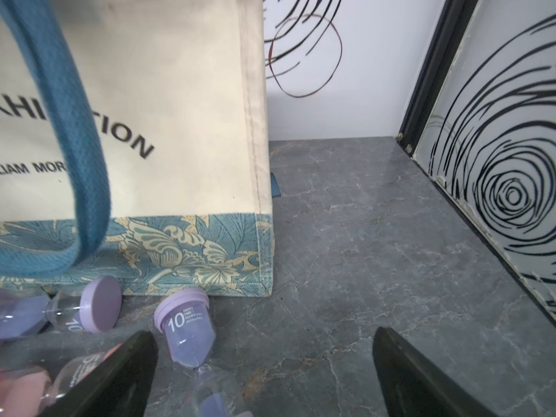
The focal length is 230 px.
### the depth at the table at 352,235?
283 millimeters

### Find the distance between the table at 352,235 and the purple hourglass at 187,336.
202 millimeters

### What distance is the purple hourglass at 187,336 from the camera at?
166 millimeters

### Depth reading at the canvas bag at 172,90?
122 millimeters

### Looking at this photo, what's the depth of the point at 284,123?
467 millimeters

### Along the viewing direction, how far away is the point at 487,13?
331 millimeters

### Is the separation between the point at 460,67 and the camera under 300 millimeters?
No

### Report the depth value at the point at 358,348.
195 millimeters

